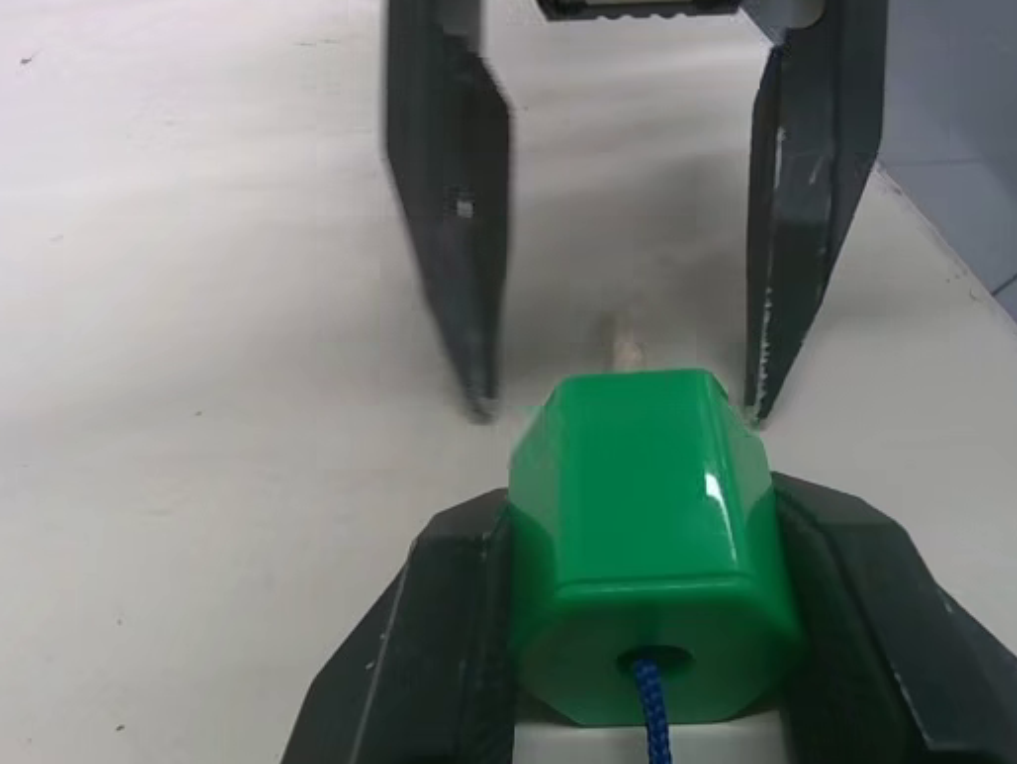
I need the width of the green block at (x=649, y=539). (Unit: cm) Best guess: 2.8 centimetres.
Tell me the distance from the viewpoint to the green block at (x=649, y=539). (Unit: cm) It's about 7.5 centimetres away.
